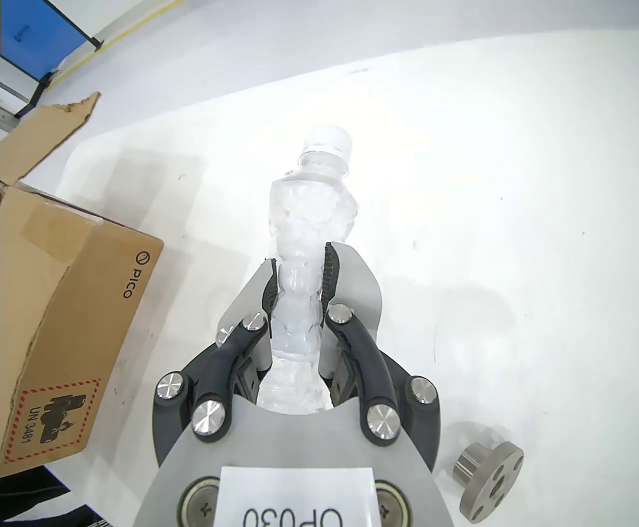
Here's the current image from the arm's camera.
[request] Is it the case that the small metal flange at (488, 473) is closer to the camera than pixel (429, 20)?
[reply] yes
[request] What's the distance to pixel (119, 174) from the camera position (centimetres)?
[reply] roughly 41.3 centimetres
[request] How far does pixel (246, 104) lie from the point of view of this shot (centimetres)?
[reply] roughly 33.6 centimetres
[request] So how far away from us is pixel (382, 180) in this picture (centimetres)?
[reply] roughly 23.7 centimetres
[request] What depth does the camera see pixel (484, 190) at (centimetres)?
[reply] roughly 19.9 centimetres
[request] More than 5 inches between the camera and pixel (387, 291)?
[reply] yes
